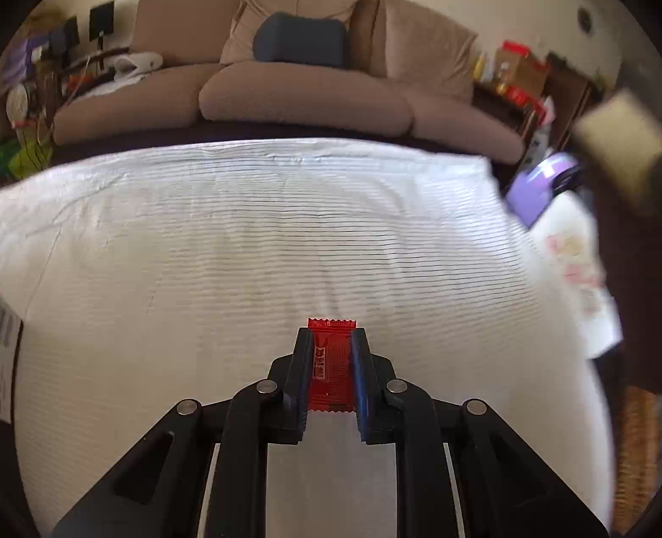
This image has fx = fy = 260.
Question: Relative to the camera, is the surface at (446, 90) nearer than the surface at (429, 236)?
Answer: No

Question: Of the surface at (419, 143) and the surface at (300, 150), which sits deeper in the scene?
Answer: The surface at (419, 143)

Question: Using depth, how far is the surface at (429, 236) from the surface at (419, 143) in centimetres?
Answer: Around 67.1 cm

Question: Please compare the surface at (126, 337) and the surface at (359, 369) and say which is nearer to the camera.
Answer: The surface at (359, 369)

